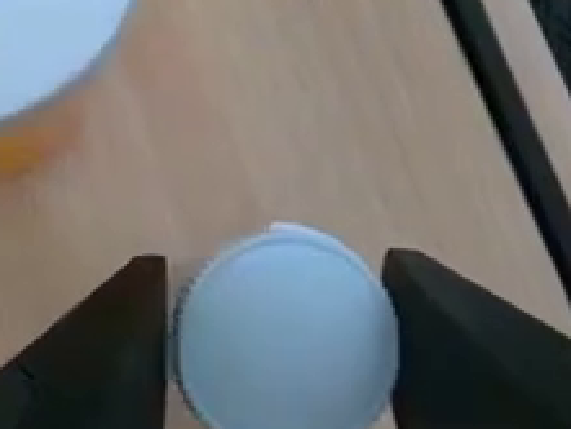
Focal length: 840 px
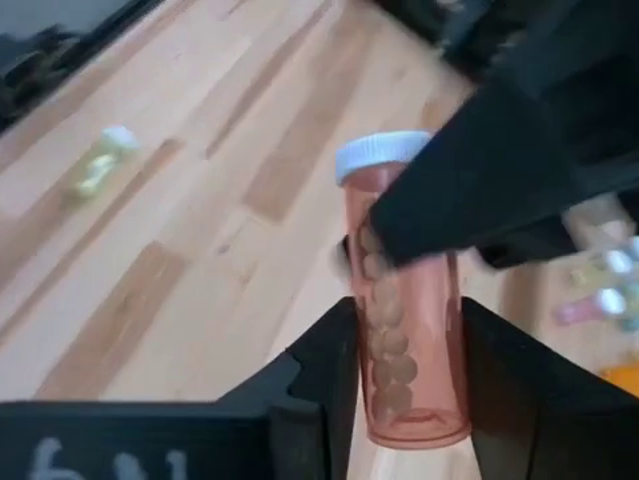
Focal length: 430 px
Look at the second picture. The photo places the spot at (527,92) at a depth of 8 cm.
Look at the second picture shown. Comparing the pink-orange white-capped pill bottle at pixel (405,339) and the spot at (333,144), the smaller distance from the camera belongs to the pink-orange white-capped pill bottle at pixel (405,339).
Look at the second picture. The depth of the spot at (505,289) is 50 cm.
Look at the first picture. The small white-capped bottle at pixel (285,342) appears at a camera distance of 10 cm.
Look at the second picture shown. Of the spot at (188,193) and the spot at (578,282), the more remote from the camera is the spot at (578,282).
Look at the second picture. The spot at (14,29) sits 41 cm from the camera.
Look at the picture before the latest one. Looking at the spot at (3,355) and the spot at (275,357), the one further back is the spot at (3,355).
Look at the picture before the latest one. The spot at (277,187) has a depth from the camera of 16 cm.
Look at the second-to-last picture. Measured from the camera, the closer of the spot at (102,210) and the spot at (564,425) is the spot at (564,425).
